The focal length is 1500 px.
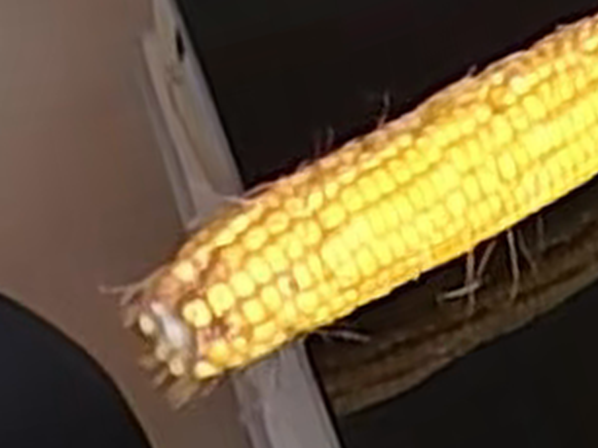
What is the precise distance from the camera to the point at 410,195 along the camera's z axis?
40.8cm

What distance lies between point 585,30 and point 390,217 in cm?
9.2

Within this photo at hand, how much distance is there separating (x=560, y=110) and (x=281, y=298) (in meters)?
0.10

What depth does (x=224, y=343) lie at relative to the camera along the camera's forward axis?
1.305ft

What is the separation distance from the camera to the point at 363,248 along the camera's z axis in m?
0.40

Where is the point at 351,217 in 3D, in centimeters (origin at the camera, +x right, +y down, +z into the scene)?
(1.4, -0.2, 40.3)

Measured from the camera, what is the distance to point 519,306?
45.7cm

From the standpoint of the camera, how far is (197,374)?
404 millimetres

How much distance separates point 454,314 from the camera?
43.6cm

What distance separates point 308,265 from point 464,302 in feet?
0.19

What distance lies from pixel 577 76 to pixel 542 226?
4.6cm

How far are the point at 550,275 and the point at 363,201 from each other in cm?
8.2

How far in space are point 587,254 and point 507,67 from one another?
7.0 cm

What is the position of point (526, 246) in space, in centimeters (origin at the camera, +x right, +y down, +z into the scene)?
(6.8, 0.7, 44.6)

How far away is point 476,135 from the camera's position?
1.375 ft

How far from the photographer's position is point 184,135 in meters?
0.87

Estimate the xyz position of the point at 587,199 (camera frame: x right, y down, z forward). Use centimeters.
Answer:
(8.8, -0.8, 45.4)

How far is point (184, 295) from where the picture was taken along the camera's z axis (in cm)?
40.0
